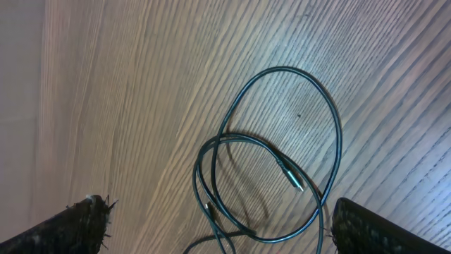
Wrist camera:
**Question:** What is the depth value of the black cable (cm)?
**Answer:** 31.2

